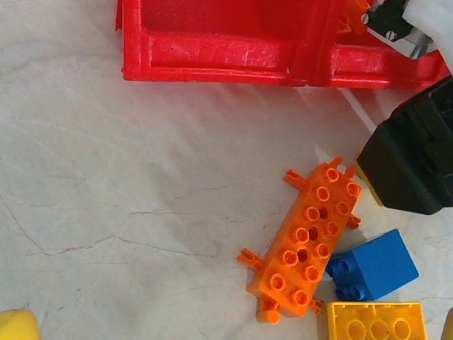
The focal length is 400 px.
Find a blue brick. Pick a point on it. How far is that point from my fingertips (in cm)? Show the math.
Where the fingertips would meet: pixel (239, 331), depth ~ 9.3 cm
Blue brick: pixel (377, 265), depth ~ 23.6 cm
Ahead = object depth - fingertip depth = 23.6 - 9.3 = 14.3 cm
Right of the fingertips ~ 8.3 cm
Down from the fingertips ~ 1.6 cm
Total distance = sqrt(ahead**2 + right**2 + down**2) = sqrt(14.3**2 + 8.3**2 + 1.6**2) = 16.6 cm
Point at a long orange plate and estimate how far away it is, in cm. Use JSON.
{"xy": [307, 245], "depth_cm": 24.1}
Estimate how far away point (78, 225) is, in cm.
21.9
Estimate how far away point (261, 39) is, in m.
0.246
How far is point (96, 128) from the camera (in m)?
0.241
